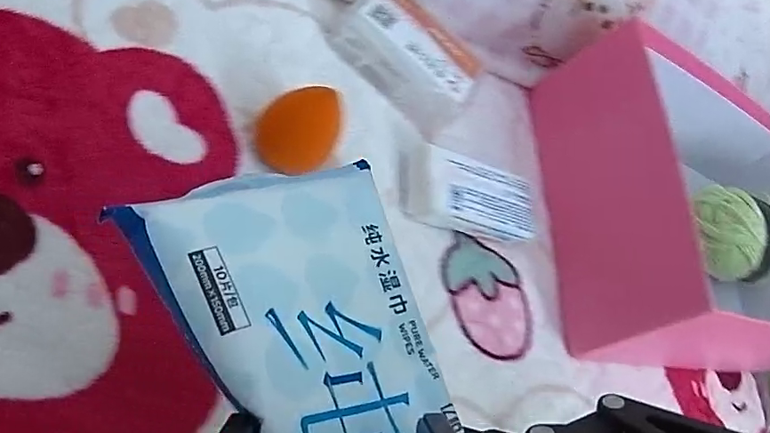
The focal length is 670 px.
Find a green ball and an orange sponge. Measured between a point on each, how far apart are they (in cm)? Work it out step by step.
Green ball: at (729, 235), depth ≈ 46.9 cm
Orange sponge: at (298, 128), depth ≈ 30.8 cm
Offset across the image ≈ 33.8 cm
Depth offset = 46.9 - 30.8 = 16.1 cm
Total distance = sqrt(offset across the image^2 + depth offset^2) = sqrt(33.8^2 + 16.1^2) = 37.4 cm
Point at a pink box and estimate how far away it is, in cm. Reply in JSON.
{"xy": [622, 235], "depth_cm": 37.3}
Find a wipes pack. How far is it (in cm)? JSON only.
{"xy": [302, 350], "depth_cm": 16.0}
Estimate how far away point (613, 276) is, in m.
0.38
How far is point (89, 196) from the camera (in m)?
0.27
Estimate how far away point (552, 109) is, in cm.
44.0
